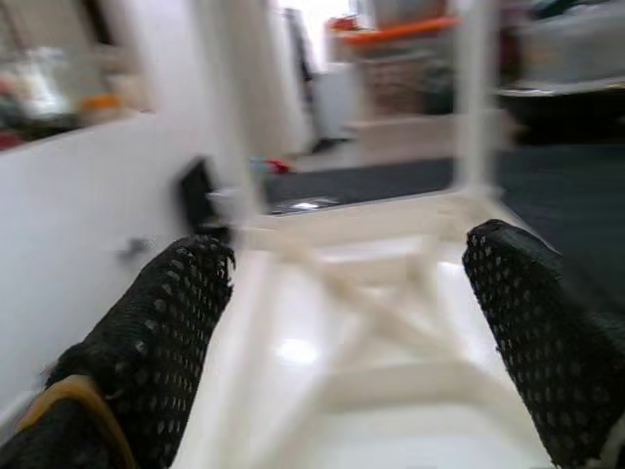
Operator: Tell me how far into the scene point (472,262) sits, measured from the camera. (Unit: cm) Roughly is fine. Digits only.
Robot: 10
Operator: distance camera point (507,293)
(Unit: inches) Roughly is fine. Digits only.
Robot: 3
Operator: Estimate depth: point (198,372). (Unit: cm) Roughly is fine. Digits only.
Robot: 8
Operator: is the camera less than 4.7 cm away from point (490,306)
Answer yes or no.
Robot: no
